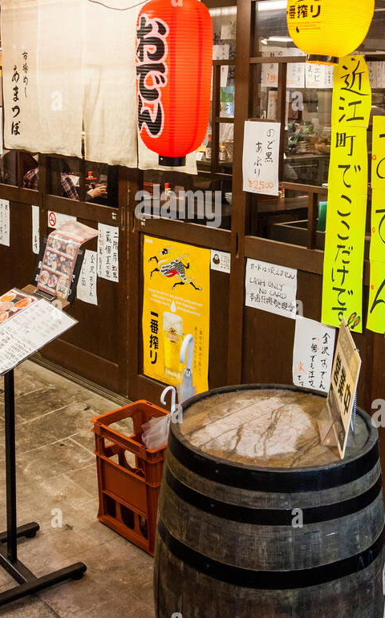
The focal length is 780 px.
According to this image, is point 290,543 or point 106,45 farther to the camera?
point 106,45

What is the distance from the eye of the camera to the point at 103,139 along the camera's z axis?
6.42m

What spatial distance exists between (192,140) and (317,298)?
60.4 inches

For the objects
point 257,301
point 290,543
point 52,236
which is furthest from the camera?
point 257,301

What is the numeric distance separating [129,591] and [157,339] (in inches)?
97.3

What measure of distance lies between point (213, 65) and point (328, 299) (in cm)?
207

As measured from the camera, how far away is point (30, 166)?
799cm

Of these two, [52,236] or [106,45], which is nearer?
[52,236]

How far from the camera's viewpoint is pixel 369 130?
15.3ft

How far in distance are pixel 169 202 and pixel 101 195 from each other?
40.2 inches

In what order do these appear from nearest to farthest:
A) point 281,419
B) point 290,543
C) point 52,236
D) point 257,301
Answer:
point 290,543
point 281,419
point 52,236
point 257,301

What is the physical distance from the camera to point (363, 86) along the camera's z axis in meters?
4.58

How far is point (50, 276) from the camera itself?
4.54 meters

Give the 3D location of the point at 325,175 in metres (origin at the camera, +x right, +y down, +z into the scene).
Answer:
(0.88, -0.88, 5.12)

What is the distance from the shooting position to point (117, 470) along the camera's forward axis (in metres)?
4.98

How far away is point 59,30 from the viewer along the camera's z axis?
21.5ft

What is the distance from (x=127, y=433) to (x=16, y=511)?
1585 mm

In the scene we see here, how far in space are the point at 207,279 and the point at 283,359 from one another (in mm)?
950

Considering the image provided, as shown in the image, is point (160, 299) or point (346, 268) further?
point (160, 299)

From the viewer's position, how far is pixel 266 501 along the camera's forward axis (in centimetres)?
281

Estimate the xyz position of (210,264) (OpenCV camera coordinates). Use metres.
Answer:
(0.14, -0.35, 5.98)

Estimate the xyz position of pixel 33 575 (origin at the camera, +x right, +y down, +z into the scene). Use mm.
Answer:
(-933, 1553, 4701)

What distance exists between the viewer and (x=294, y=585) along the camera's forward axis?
2828 millimetres
